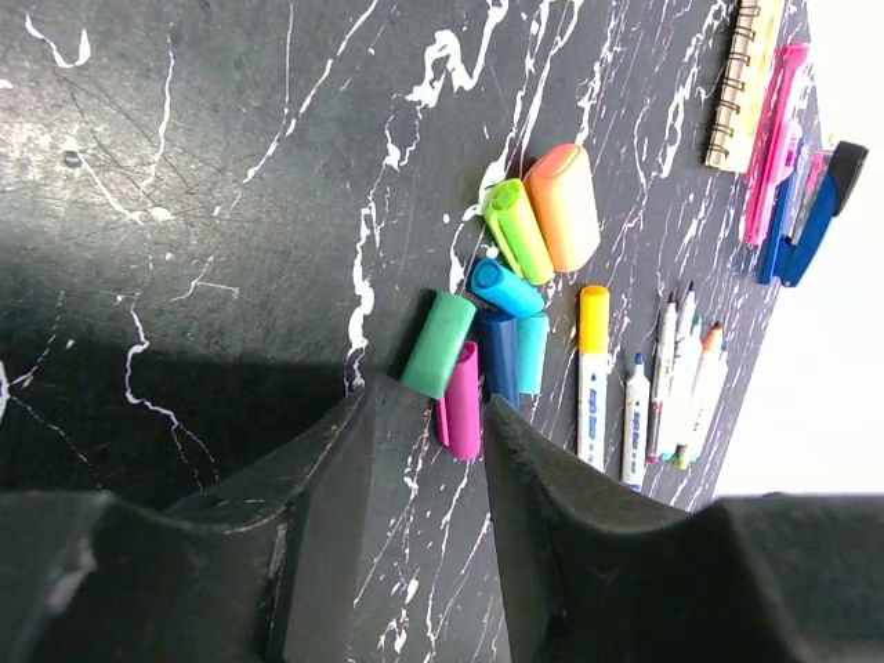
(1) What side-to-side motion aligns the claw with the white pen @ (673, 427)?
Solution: right: 0.183 m
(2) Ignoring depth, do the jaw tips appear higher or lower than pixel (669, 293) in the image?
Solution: lower
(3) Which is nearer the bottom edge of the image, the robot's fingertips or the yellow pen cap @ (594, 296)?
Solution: the robot's fingertips
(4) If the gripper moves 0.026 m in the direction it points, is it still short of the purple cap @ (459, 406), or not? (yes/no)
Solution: no
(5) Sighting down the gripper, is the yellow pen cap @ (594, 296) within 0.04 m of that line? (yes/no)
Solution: no
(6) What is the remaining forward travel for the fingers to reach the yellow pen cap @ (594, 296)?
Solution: approximately 0.083 m
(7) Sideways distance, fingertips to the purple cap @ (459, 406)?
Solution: right: 0.010 m
